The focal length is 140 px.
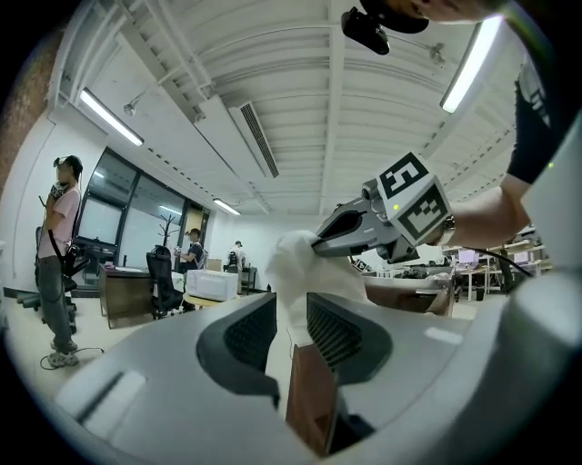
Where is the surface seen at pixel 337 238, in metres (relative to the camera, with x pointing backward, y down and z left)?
(-0.174, 0.009, -0.057)

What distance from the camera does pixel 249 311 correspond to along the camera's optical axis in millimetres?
79

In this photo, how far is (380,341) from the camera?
45 mm

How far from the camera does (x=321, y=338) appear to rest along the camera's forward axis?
0.091 metres

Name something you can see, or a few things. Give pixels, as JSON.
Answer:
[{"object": "cloth", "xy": [296, 263]}]

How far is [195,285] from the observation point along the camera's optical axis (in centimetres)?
116.4

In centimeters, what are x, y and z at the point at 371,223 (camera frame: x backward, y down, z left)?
(-15.4, -0.9, -9.4)

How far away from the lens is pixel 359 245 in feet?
0.520

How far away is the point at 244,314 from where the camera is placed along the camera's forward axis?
0.074 metres

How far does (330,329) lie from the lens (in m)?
0.080

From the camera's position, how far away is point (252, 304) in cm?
8.8
